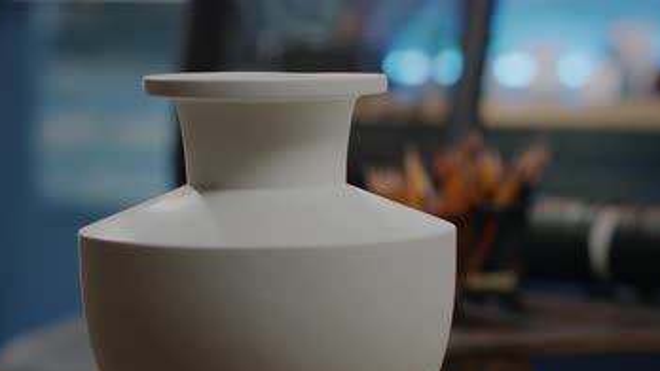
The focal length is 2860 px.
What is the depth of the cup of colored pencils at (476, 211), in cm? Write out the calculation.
Opposite edges: (362, 178), (539, 178)
Actual size ~ 16.9 cm
Apparent size = 539 - 362 = 177 px
Distance = focal length * actual size / apparent size = 2860 * 16.9 / 177 = 273.1 cm
